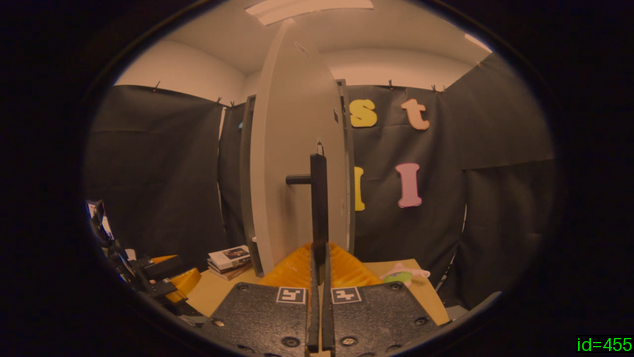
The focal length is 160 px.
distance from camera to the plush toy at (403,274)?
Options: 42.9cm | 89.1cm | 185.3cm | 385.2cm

42.9cm

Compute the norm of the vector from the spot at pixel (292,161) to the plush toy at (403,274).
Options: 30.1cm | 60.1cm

60.1cm

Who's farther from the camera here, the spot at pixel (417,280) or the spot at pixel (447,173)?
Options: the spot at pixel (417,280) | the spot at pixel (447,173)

the spot at pixel (447,173)

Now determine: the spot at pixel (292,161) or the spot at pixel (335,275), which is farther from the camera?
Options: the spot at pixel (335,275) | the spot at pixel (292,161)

the spot at pixel (292,161)

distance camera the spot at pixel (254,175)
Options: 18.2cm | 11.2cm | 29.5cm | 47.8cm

11.2cm

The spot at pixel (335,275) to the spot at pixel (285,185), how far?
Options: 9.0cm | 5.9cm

9.0cm

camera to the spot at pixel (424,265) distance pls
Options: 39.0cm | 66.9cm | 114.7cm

66.9cm

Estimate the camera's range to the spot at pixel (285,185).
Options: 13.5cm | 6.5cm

13.5cm

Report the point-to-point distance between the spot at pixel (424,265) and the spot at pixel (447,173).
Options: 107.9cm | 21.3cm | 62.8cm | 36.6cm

62.8cm

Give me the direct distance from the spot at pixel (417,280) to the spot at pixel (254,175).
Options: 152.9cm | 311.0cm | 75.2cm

75.2cm

